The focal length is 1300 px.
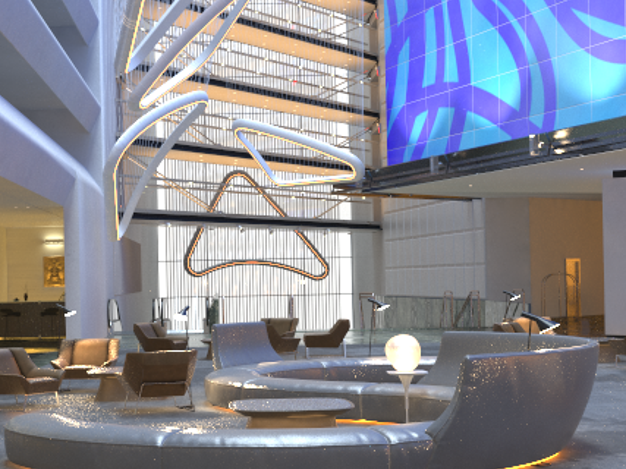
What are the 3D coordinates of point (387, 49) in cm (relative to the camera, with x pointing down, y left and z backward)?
(-577, -229, -4106)

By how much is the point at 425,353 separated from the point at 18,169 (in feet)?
30.1

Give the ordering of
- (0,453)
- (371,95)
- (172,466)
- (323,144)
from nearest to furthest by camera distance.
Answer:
(172,466)
(0,453)
(323,144)
(371,95)

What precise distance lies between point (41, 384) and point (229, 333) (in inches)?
119

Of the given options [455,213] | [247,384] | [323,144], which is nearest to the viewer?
[247,384]

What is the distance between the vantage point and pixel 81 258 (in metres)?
31.2

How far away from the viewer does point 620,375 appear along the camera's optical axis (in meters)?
20.4

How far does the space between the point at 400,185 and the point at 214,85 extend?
41.3ft

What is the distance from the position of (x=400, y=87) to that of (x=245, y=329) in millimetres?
22736

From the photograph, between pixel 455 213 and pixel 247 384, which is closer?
pixel 247 384

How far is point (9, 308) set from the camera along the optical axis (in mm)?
37612

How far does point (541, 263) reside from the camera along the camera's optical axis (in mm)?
46562

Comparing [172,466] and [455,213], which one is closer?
[172,466]

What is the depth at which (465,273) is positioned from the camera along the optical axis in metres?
48.0

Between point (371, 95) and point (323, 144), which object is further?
point (371, 95)

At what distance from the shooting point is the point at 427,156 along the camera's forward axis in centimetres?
3857

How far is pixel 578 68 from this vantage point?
31.3 m

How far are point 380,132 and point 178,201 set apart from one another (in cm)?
1608

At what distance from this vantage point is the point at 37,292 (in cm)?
4197

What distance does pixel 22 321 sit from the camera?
1481 inches

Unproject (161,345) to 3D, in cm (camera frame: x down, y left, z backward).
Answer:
(219, 299, -2551)

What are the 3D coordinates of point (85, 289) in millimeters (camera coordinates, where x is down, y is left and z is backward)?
(1370, 5671, -32068)

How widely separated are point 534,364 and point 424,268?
42749 millimetres
